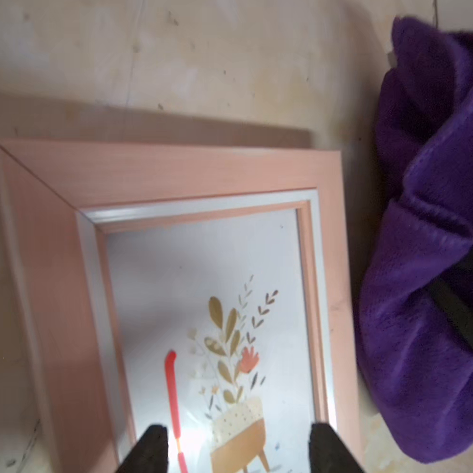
Relative to where the jaws point in the wrist view, the deep purple towelling cloth at (453, 144) is 67 millimeters up.
The approach-axis offset between the TCP and the deep purple towelling cloth at (453, 144) is 86 millimeters.
The lateral shift required before the jaws line up with the deep purple towelling cloth at (453, 144) is 98 millimeters to the right.
